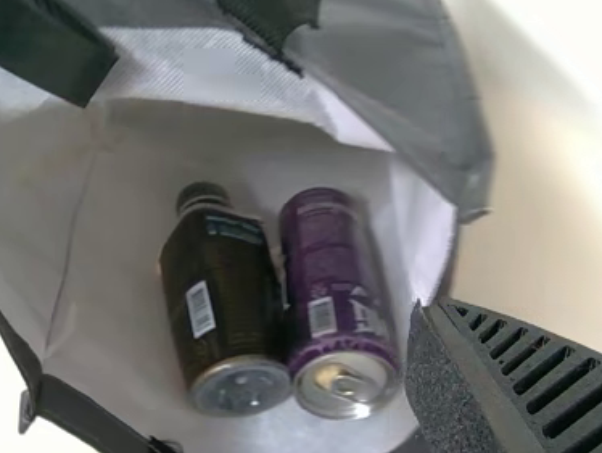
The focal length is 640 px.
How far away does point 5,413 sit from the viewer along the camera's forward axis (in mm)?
412

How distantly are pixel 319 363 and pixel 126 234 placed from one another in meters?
0.189

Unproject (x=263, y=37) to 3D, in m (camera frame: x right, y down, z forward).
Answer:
(-0.014, -0.066, 0.230)

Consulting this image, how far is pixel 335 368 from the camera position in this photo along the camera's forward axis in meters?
0.319

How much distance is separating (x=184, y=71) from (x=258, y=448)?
0.225 metres

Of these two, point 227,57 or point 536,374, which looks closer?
point 536,374

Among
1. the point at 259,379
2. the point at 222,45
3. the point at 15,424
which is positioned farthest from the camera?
the point at 15,424

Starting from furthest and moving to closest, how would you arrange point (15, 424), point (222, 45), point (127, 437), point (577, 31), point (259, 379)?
point (577, 31), point (15, 424), point (259, 379), point (127, 437), point (222, 45)

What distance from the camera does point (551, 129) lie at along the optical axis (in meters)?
0.509

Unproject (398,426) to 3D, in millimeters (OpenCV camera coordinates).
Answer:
(55, 114, 359)

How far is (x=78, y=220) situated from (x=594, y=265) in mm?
335

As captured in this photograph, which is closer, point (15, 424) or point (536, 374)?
point (536, 374)

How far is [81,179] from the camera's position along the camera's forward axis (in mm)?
453

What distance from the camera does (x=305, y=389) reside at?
32.6 cm

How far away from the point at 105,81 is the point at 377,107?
9.9 centimetres

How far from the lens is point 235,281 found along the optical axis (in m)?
0.374

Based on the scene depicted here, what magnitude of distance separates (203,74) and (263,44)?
0.025m

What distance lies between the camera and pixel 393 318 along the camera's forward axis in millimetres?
358

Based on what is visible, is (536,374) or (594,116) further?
(594,116)

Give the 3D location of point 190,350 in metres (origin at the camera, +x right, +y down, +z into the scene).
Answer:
(-0.063, 0.071, 0.354)

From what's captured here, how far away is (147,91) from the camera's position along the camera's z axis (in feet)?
0.777

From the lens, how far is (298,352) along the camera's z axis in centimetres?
32.7
